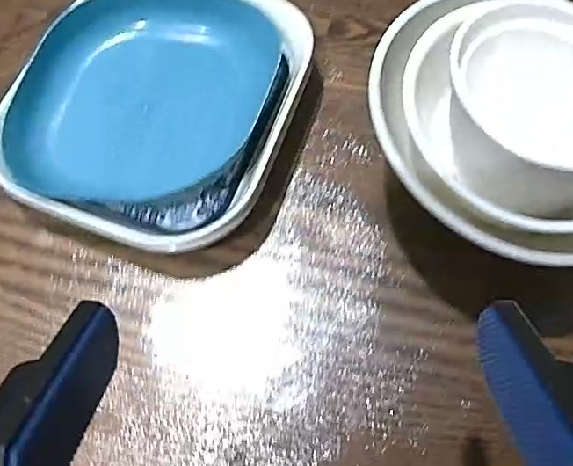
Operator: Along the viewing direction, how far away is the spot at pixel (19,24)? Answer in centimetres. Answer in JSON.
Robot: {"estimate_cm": 30.9}
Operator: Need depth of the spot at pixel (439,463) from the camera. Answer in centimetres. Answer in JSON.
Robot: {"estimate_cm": 19.8}
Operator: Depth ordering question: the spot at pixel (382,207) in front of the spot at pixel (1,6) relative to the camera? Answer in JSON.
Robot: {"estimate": true}
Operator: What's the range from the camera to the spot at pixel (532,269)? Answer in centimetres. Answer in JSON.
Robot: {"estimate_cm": 22.8}
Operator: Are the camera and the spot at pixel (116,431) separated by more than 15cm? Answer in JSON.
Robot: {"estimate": true}
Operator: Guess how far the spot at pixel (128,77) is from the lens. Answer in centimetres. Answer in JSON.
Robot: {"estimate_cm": 26.4}
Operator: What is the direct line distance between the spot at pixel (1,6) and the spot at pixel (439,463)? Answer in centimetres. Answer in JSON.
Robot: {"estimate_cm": 38.4}
